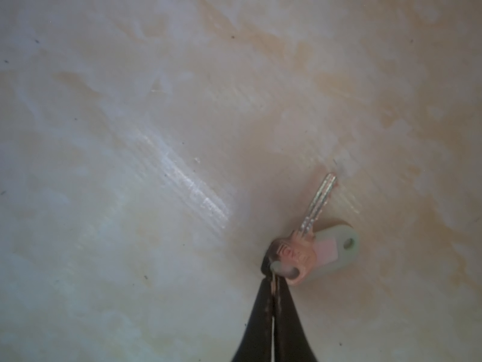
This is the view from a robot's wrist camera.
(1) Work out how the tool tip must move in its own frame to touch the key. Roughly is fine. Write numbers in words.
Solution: right by nine millimetres, up by twelve millimetres, forward by eleven millimetres
